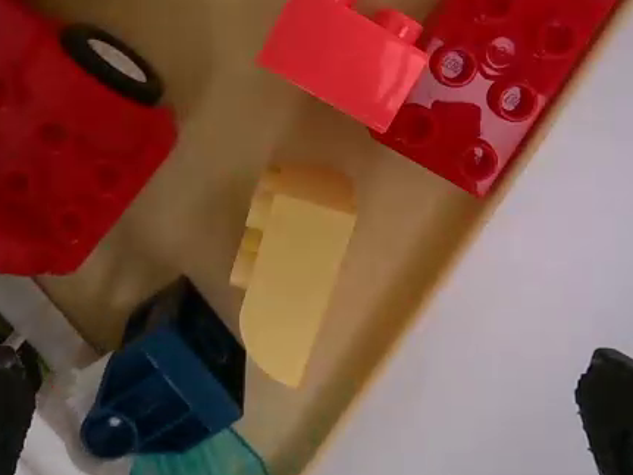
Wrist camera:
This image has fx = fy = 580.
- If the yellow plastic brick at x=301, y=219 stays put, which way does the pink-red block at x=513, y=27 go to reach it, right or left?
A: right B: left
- B
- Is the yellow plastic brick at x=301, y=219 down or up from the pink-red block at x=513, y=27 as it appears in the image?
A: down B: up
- A
